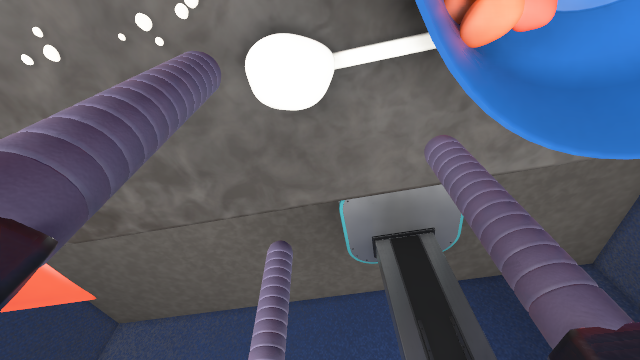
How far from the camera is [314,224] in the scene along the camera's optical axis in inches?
56.23

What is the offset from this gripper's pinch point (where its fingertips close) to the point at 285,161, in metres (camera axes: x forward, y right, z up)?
(0.202, -0.041, 0.017)

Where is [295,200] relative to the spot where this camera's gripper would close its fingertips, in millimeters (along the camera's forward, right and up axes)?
(242, -31, -38)

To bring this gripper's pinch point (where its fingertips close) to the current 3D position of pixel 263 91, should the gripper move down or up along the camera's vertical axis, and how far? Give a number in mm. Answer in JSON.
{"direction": "up", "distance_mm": 82}

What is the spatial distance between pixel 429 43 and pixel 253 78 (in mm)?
177

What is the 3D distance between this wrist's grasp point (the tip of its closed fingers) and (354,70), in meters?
0.181

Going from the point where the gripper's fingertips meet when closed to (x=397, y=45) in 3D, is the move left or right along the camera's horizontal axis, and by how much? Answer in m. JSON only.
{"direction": "right", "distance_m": 0.082}

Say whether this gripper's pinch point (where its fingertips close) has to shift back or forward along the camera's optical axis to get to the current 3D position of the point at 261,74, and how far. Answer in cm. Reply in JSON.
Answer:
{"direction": "forward", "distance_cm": 10.9}

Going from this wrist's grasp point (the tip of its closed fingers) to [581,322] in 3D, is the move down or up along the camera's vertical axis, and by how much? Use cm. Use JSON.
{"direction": "down", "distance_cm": 3.8}

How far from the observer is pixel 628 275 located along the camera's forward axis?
4.860ft

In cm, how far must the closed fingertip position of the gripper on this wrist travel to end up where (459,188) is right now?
7.3

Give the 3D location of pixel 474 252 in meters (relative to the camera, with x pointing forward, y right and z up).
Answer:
(1.603, 0.960, -0.451)

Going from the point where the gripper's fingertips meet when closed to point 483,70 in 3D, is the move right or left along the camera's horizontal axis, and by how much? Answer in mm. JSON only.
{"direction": "right", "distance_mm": 131}

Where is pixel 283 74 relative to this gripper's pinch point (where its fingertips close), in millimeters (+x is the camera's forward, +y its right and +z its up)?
(108, -30, 94)

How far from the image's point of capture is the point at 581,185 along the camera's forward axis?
1.308m

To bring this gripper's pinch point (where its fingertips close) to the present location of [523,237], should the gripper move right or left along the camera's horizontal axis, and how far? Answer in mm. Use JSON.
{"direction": "right", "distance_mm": 63}

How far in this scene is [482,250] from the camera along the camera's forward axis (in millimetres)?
1594

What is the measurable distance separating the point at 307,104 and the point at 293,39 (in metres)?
0.062

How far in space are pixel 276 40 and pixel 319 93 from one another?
63mm

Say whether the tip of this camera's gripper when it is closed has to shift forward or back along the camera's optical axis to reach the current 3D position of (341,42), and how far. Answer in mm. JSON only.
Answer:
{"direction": "forward", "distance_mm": 121}
